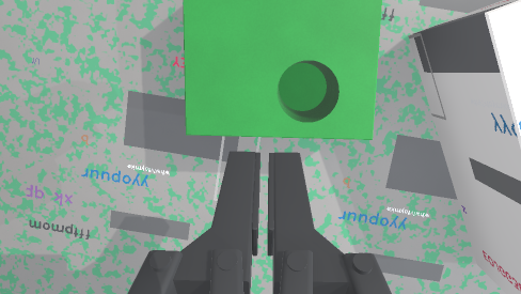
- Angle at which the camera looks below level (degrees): 77
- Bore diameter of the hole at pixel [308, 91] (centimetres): 3
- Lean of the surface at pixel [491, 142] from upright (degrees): 0
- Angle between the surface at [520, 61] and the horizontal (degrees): 0
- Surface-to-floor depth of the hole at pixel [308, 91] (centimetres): 5
